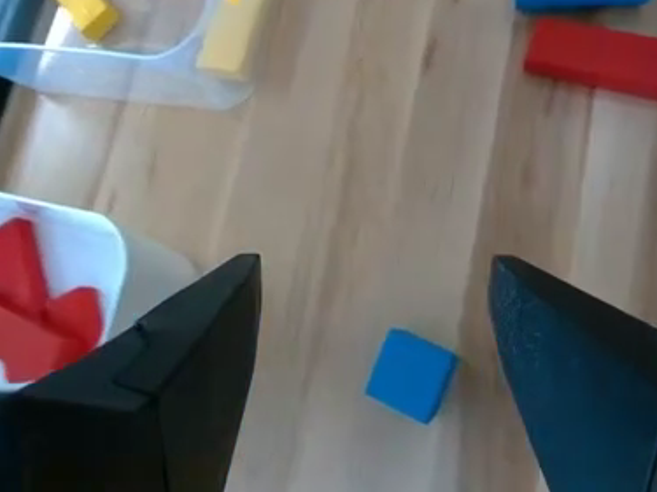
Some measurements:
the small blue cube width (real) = 1.2 inches
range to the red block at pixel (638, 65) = 10.3 inches
